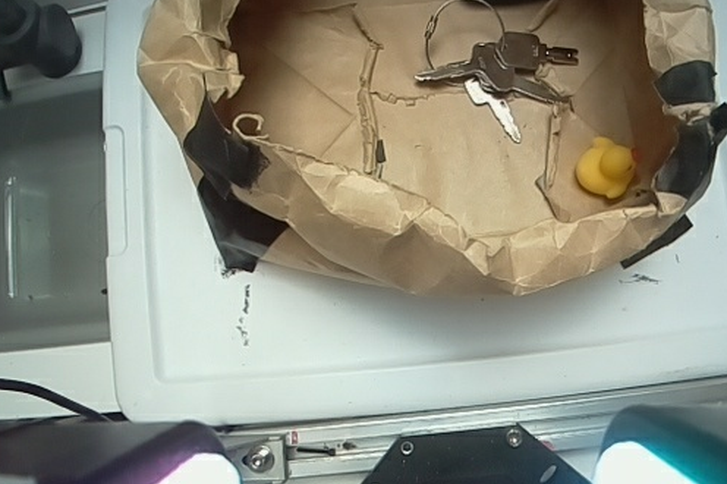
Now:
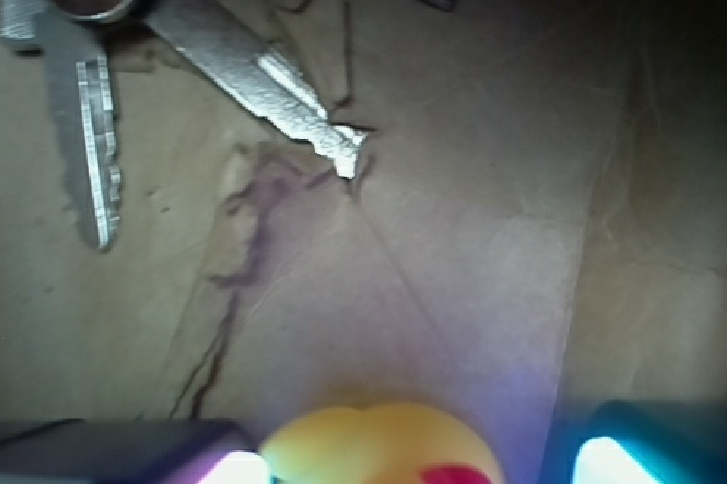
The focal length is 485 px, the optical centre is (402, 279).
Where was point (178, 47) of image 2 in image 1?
[521, 94]
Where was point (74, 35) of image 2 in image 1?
[494, 96]
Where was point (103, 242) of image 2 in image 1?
[513, 143]
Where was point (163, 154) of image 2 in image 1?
[522, 120]
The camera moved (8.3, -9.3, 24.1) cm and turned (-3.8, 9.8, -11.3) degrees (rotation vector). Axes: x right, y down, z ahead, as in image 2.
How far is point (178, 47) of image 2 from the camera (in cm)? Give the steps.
Match in image 1: (521, 94)
Lens distortion: too large to triangulate
Estimated depth ≈ 7.2 cm
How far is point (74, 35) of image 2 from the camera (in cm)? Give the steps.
Match in image 1: (494, 96)
Lens distortion: too large to triangulate
Estimated depth ≈ 7.1 cm
